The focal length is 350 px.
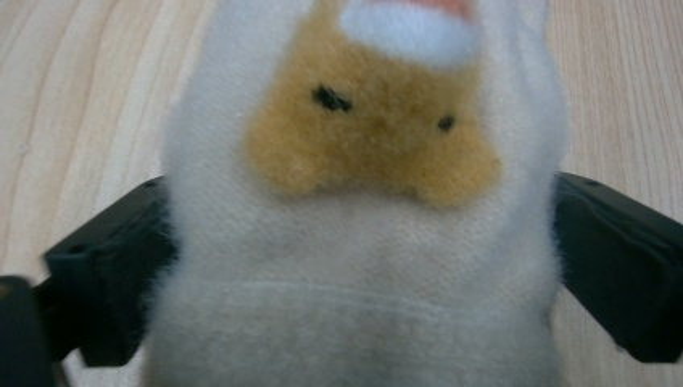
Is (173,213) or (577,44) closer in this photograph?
(173,213)

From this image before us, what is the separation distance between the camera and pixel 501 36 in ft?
0.250

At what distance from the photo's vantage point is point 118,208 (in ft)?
0.236

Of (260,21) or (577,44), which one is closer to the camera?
(260,21)

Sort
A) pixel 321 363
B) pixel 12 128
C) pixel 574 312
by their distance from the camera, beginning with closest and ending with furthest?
pixel 321 363 < pixel 574 312 < pixel 12 128

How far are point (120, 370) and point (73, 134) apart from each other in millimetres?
72

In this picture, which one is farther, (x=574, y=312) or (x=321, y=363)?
(x=574, y=312)

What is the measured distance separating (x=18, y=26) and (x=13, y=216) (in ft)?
0.229

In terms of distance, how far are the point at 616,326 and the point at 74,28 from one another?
17.6 cm

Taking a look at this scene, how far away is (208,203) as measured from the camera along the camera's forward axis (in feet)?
0.211

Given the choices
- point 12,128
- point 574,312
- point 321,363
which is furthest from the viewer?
point 12,128

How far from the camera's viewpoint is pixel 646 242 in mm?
61

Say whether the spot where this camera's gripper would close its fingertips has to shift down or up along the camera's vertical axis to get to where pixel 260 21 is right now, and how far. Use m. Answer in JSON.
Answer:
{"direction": "up", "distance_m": 0.030}

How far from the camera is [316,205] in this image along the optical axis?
0.209 ft

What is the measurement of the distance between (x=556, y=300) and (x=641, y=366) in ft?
0.097

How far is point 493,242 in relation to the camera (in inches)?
2.49

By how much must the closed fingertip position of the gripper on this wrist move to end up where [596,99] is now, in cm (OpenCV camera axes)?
(7.8, -2.6, 0.4)

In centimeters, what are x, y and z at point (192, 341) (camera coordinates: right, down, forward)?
(-2.6, 2.6, 6.1)

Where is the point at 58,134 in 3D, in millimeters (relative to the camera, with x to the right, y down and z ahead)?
(-86, -18, 106)

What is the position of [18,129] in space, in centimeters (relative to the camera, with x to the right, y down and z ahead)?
(-9.9, -2.0, 10.6)

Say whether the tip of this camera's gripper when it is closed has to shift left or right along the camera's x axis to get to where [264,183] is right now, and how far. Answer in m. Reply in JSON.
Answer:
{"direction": "left", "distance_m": 0.018}

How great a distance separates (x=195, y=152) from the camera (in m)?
0.067

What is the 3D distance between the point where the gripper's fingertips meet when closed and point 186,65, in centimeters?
6.8

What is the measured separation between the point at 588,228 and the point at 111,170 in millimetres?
123

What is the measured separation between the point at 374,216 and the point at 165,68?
0.306 feet

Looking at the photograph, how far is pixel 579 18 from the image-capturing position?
0.405ft

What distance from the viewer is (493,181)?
0.214 ft
